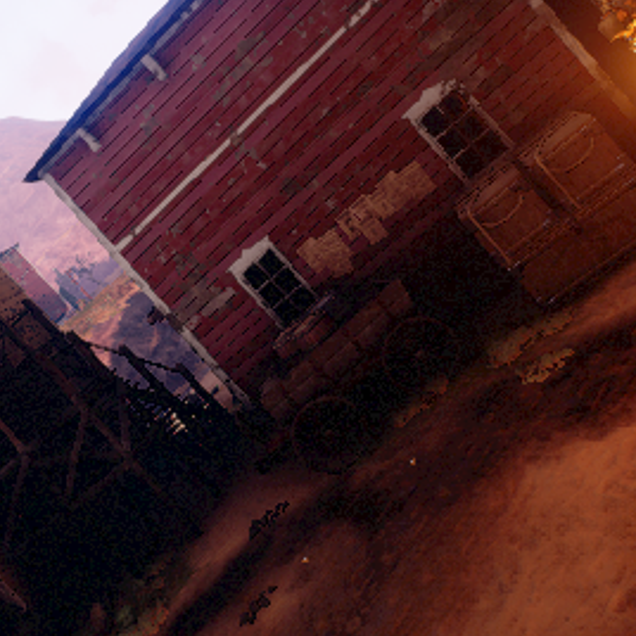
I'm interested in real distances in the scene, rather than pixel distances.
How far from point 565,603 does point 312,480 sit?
6544 millimetres

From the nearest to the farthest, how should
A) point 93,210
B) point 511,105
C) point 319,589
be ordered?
point 319,589, point 511,105, point 93,210

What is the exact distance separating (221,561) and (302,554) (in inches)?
98.0

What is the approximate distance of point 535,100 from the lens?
12.4 meters

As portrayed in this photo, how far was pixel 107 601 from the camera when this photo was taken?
13467mm

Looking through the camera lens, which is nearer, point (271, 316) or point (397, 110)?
point (397, 110)

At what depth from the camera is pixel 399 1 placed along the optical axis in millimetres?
12206

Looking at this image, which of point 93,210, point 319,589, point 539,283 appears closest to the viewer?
point 319,589

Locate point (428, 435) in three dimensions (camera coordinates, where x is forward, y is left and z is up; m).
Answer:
(10.54, -1.38, -1.56)

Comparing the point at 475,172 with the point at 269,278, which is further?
the point at 269,278

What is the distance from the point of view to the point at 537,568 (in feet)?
21.7

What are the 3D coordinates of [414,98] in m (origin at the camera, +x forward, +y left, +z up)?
(12.61, -1.44, 3.55)

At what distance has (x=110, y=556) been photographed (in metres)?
17.2

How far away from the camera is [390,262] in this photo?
44.1 feet

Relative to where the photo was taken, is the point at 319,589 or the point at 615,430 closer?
the point at 615,430

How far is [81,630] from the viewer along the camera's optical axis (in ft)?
46.3

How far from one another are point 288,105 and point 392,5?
221 cm

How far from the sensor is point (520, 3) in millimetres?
12063

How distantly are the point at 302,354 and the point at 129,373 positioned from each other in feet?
84.3

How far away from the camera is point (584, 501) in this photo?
273 inches

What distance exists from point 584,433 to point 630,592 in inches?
91.9

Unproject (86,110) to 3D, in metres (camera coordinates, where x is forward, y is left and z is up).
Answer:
(12.96, 4.16, 3.70)

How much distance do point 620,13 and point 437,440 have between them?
5934mm
